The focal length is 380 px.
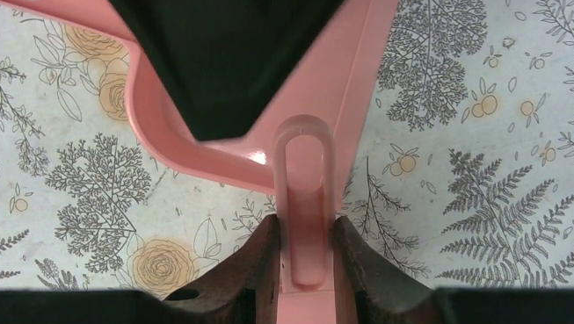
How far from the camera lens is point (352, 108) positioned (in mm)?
223

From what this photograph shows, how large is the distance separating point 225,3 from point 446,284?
0.767 ft

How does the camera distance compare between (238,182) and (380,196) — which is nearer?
(238,182)

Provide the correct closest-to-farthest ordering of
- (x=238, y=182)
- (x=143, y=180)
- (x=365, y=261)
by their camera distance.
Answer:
(x=365, y=261)
(x=238, y=182)
(x=143, y=180)

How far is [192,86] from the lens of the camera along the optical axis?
7.9cm

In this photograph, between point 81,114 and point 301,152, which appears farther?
point 81,114

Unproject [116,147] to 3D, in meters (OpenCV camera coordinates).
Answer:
(-0.099, -0.008, 0.228)

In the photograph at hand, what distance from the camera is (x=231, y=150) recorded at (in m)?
0.224

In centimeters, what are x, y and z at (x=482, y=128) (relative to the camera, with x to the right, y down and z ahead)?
(11.9, -2.0, 22.5)

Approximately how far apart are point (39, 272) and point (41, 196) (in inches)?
1.94

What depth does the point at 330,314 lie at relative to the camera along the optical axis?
18.3 centimetres

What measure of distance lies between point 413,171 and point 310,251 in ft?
0.372

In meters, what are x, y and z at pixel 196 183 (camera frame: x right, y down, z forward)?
(-0.054, 0.013, 0.231)

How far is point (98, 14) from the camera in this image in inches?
7.28

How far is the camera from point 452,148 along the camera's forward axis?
22.7cm

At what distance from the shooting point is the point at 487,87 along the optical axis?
0.221 meters

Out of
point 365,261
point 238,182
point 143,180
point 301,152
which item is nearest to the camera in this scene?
point 365,261

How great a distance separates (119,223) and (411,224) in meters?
0.180

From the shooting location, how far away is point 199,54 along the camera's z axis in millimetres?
74

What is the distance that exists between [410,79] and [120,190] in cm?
18.4

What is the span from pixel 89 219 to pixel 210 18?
206 millimetres

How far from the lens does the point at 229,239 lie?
236mm

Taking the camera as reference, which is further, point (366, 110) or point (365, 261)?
point (366, 110)
